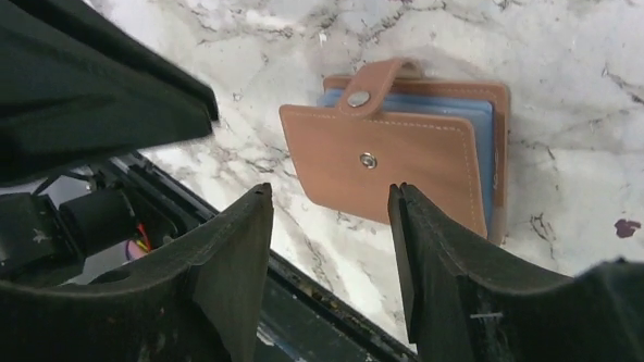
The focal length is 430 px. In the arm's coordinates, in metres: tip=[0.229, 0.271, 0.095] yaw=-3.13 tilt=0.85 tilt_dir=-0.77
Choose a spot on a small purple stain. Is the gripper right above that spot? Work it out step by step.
Small purple stain: at (627, 227)
Where the gripper would land: (407, 156)
Gap right in the image ≈ 0.082 m
Gap up in the image ≈ -0.023 m
Image right, in the arm's axes = (cos(yaw), sin(yaw)) = (cos(-3.13), sin(-3.13)) = (-1.000, -0.012)
Image up, in the arm's axes = (-sin(yaw), cos(yaw)) = (0.012, -1.000)
Move = gap right × image right + gap up × image up = 0.082 × (-1.000, -0.012) + (-0.023) × (0.012, -1.000) = (-0.082, 0.022) m
Goal = tip + move = (0.229, 0.271) + (-0.082, 0.022) = (0.147, 0.293) m
Length of the move = √((-0.082)² + 0.022²) = 0.085 m
Lined up (within 0.02 m)? 0.085 ≥ 0.02, so no
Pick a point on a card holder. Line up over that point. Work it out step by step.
Card holder: at (387, 125)
Where the gripper would land: (407, 156)
Gap right in the image ≈ -0.009 m
Gap up in the image ≈ 0.013 m
Image right, in the arm's axes = (cos(yaw), sin(yaw)) = (cos(-3.13), sin(-3.13)) = (-1.000, -0.012)
Image up, in the arm's axes = (-sin(yaw), cos(yaw)) = (0.012, -1.000)
Move = gap right × image right + gap up × image up = -0.009 × (-1.000, -0.012) + 0.013 × (0.012, -1.000) = (0.009, -0.013) m
Goal = tip + move = (0.229, 0.271) + (0.009, -0.013) = (0.238, 0.258) m
Length of the move = √(0.009² + (-0.013)²) = 0.016 m
Lined up before moving (within 0.02 m)? 0.016 < 0.02, so yes
